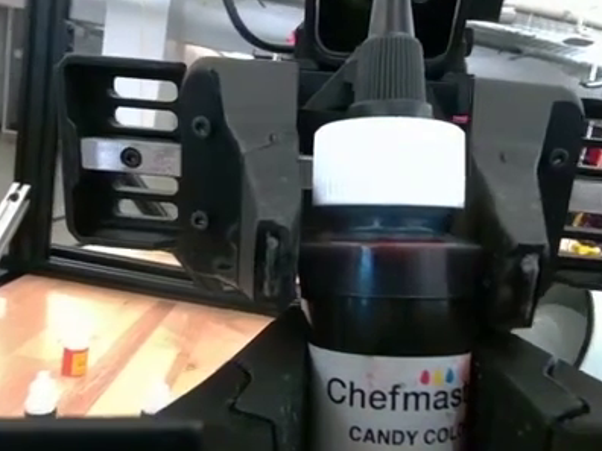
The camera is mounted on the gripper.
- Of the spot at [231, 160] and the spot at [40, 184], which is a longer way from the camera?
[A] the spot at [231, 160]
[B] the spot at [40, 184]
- [B]
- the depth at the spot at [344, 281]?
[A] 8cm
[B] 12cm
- [A]
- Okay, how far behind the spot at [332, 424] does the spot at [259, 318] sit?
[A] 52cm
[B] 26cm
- [A]
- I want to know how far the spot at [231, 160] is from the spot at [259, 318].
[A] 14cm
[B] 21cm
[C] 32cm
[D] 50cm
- [D]
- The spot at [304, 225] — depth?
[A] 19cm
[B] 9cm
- [B]
